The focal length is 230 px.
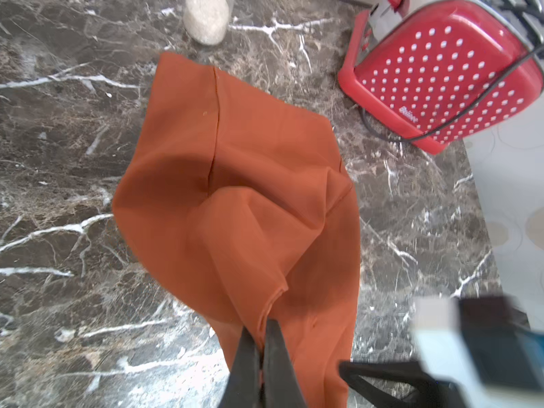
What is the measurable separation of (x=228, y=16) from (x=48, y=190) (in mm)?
313

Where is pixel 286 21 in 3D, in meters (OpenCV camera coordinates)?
(0.026, -0.309, 0.414)

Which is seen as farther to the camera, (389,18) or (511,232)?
(511,232)

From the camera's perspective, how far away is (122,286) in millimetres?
249

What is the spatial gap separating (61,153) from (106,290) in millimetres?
153

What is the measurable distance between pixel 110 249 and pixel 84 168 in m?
0.092

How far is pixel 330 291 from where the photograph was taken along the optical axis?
0.994 ft

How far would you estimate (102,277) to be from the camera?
24.3 cm

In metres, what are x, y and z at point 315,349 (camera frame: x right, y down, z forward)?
(0.053, 0.171, 0.290)

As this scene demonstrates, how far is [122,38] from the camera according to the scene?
0.952 ft

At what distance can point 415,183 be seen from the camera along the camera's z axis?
48.8 centimetres

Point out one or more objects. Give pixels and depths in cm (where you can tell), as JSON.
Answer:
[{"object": "rust-orange cloth skirt", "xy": [236, 169]}, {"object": "dark marble tabletop", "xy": [24, 211], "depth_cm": 22.3}]

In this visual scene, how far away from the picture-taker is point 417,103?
16.03 inches

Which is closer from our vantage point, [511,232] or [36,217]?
[36,217]

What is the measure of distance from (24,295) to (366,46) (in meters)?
0.554

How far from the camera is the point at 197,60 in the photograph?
12.95 inches

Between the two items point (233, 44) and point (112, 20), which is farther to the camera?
point (233, 44)

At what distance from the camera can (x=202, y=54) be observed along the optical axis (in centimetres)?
33.4
